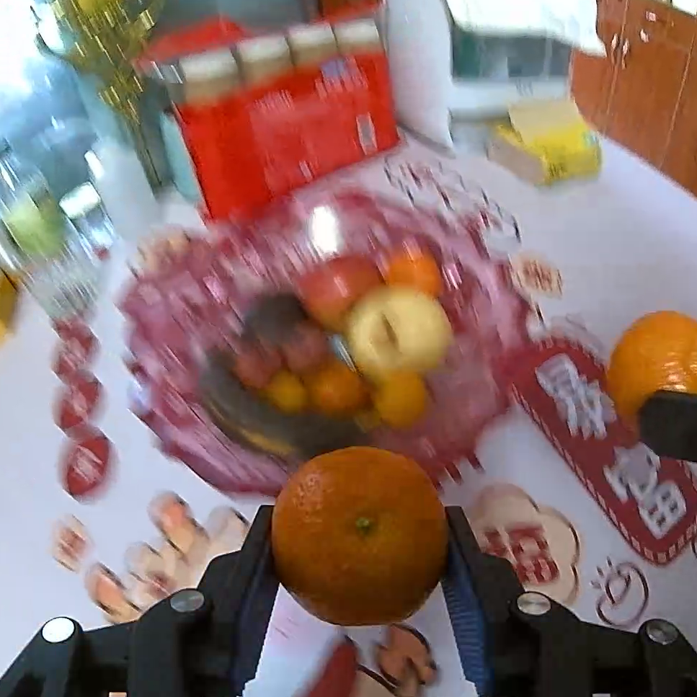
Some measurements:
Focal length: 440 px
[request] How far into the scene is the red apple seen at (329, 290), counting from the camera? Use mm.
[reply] 310mm
